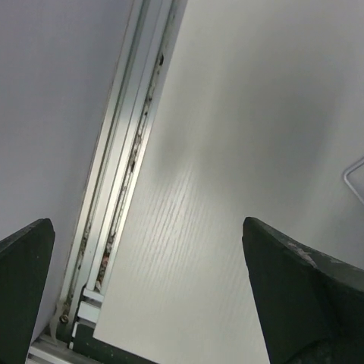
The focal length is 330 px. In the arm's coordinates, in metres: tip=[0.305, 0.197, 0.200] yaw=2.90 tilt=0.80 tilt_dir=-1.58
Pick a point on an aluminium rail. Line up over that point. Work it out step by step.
Aluminium rail: at (120, 174)
Spot straight below the gripper: (190, 181)
Offset right in the picture ≈ -0.079 m
Offset up in the picture ≈ 0.003 m
Picture right, in the arm's axes = (cos(yaw), sin(yaw)) = (cos(2.90), sin(2.90)) = (-0.971, 0.239)
Picture up, in the arm's axes = (-sin(yaw), cos(yaw)) = (-0.239, -0.971)
Move = offset right · picture right + offset up · picture up = -0.079 · (-0.971, 0.239) + 0.003 · (-0.239, -0.971) = (0.076, -0.022) m
Target = tip + move = (0.305, 0.197) + (0.076, -0.022) = (0.381, 0.175) m
Length of the move = √(0.076² + (-0.022)²) = 0.079 m
Lined up to begin with (within 0.02 m)? 0.079 ≥ 0.02, so no
